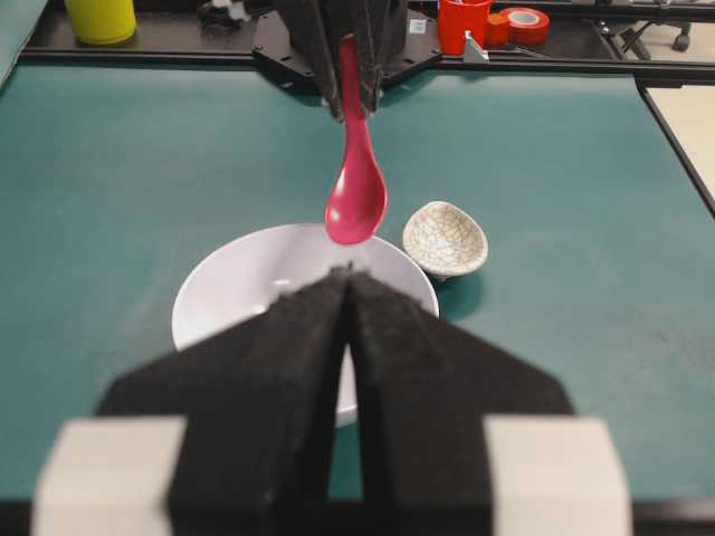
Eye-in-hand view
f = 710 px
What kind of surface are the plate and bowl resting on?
They are resting on a flat, dark green tabletop.
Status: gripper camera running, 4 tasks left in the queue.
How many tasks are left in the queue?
There are 4 tasks left in the queue.
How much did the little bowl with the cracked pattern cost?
I can't tell from the photo how much that bowl cost.
Less than 30 cm from the camera: is that where the spot at pixel x=156, y=203 is? Yes or no?
No.
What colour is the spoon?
The spoon is a pinkish red.
